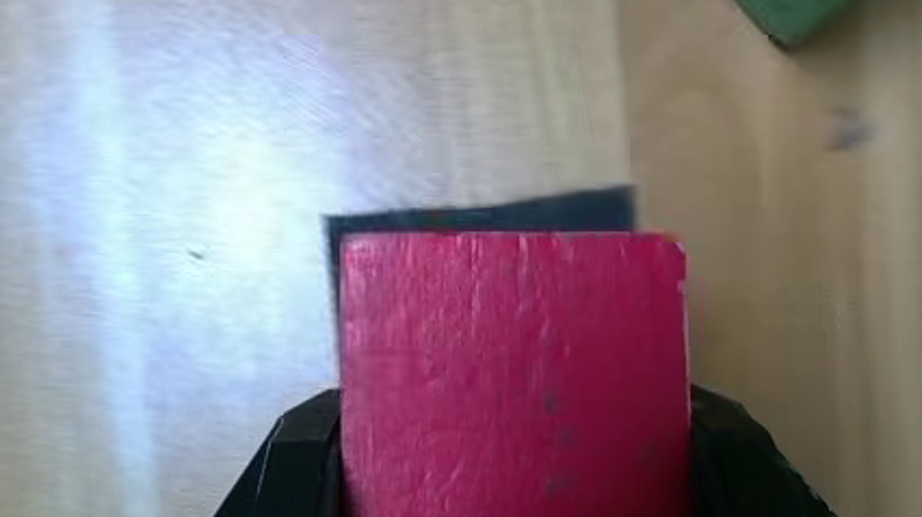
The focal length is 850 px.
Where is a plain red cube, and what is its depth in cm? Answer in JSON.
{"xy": [516, 392], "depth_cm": 10.2}
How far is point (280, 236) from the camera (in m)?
0.141
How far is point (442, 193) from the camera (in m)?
0.140
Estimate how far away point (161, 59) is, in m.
0.141
